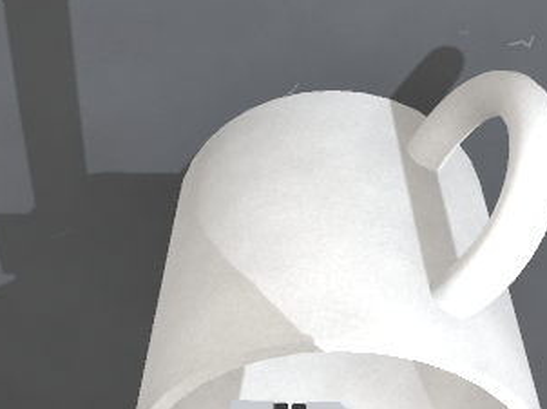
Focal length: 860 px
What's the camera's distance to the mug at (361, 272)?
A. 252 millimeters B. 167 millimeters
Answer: B
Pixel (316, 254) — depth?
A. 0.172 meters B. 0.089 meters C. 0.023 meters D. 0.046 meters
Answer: A
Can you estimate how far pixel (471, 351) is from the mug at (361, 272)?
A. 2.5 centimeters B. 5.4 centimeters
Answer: A
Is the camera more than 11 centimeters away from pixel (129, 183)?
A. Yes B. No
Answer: A
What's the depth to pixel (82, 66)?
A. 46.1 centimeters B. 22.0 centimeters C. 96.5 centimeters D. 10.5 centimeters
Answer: B
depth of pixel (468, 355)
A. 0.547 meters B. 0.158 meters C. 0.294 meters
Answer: B
